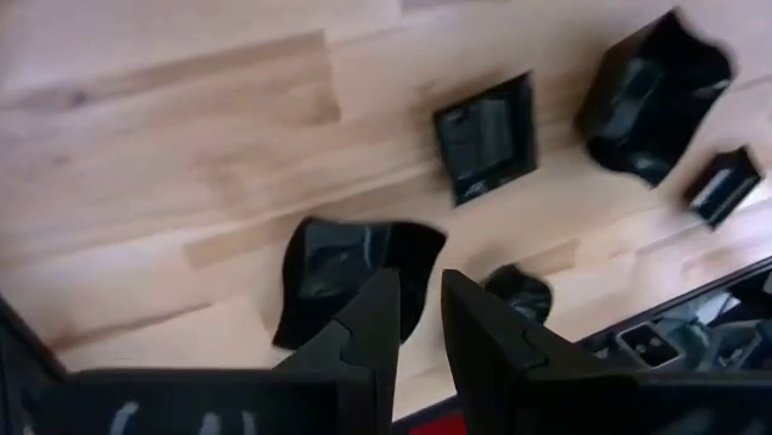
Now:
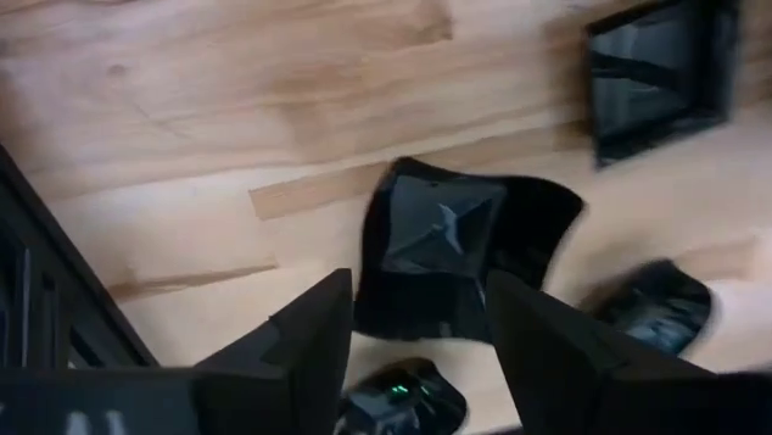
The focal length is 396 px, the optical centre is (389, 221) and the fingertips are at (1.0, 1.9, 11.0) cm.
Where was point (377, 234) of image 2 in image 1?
[295, 272]
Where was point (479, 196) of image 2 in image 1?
[368, 236]
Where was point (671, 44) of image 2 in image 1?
[494, 119]
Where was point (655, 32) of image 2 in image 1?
[483, 112]
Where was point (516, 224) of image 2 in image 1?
[398, 253]
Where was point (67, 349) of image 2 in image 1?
[20, 412]
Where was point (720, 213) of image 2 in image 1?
[547, 226]
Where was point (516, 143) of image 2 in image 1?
[395, 190]
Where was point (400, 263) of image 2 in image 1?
[313, 293]
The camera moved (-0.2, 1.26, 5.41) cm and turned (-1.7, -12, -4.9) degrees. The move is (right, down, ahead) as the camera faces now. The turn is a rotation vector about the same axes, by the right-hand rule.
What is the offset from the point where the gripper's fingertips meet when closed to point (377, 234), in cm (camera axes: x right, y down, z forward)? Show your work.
Match in image 1: (295, 272)
Lens distortion: small
Without the rotation = (295, 272) rotated by (1.7, 12, 4.9) degrees = (376, 254)
Shift in y = 254 - 234 = 20 px
Pixels from centre = 254 - 221 = 33 px
Depth = (focal length * move down - pixels from centre * move ahead) / shift = (396 * 1.26 - 33 * 5.41) / 20 = (498.96 - 178.53) / 20 = 320.43 / 20 = 16.0 cm
Right of the camera = (x - centre x) * depth / focal length = (377 - 389) * 16.0 / 396 = -0.5 cm
Down from the camera = (y - centre y) * depth / focal length = (234 - 221) * 16.0 / 396 = 0.5 cm
Offset = (right, down, depth) - fingertips = (-0.5, 0.5, 16.0) - (1.0, 1.9, 11.0) = (-1.5, -1.4, 5.0) cm
If I closed now, would that point be between the fingertips? no
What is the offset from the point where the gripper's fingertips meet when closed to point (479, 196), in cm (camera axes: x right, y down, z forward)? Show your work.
Match in image 1: (368, 236)
Lens distortion: small
Without the rotation = (368, 236) rotated by (1.7, 12, 4.9) degrees = (451, 226)
Shift in y = 226 - 196 = 30 px
Pixels from centre = 226 - 221 = 5 px
Depth = (focal length * move down - pixels from centre * move ahead) / shift = (396 * 1.26 - 5 * 5.41) / 30 = (498.96 - 27.05) / 30 = 471.91 / 30 = 15.7 cm
Right of the camera = (x - centre x) * depth / focal length = (479 - 389) * 15.7 / 396 = 3.6 cm
Down from the camera = (y - centre y) * depth / focal length = (196 - 221) * 15.7 / 396 = -1.0 cm
Offset = (right, down, depth) - fingertips = (3.6, -1.0, 15.7) - (1.0, 1.9, 11.0) = (2.6, -2.9, 4.7) cm
If I closed now, would that point be between the fingertips? no
